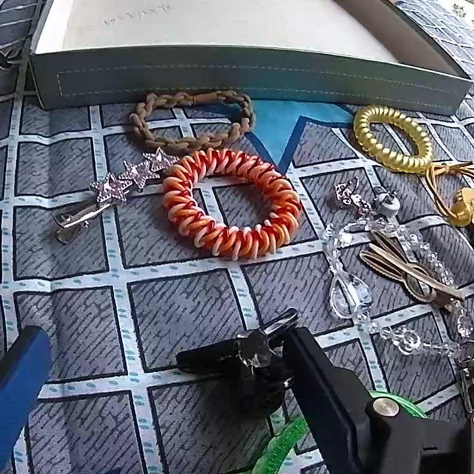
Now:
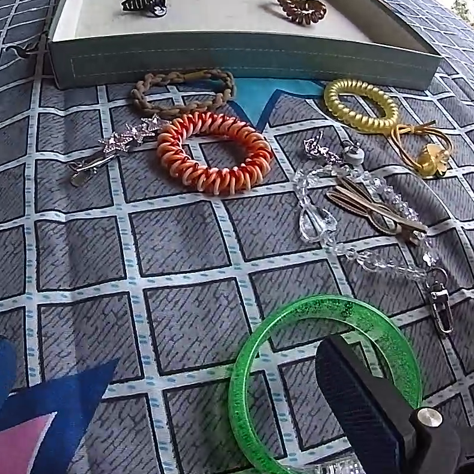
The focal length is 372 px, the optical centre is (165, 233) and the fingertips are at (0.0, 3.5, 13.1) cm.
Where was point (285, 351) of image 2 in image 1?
[309, 453]
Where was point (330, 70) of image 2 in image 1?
[356, 93]
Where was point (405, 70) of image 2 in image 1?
[433, 94]
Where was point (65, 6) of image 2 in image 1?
[53, 6]
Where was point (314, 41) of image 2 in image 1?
[337, 59]
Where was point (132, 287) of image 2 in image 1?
[134, 385]
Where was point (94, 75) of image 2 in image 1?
[86, 94]
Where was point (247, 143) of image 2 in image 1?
[271, 192]
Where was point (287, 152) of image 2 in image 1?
[315, 199]
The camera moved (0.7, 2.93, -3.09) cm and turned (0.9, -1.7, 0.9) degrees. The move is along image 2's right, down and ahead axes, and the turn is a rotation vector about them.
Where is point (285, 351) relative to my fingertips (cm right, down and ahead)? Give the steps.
Same point in image 1: (309, 453)
Lens distortion: too large to triangulate
Estimated depth: about 12.9 cm
Right of the camera: about 4.5 cm
Down from the camera: about 4.4 cm
From the fingertips = (right, down, depth) - fingertips = (4.5, 4.4, 12.9) - (0.0, 3.5, 13.1) = (4.5, 0.9, -0.2) cm
Would closing now pinch that exact spot? maybe
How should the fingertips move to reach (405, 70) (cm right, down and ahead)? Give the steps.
Same point in image 1: (433, 94)
Lens distortion: too large to triangulate
Estimated depth: about 21.8 cm
Right of the camera: about 18.1 cm
Down from the camera: about -12.3 cm
From the fingertips = (right, down, depth) - fingertips = (18.1, -12.3, 21.8) - (0.0, 3.5, 13.1) = (18.1, -15.8, 8.7) cm
Would closing now pinch that exact spot? no
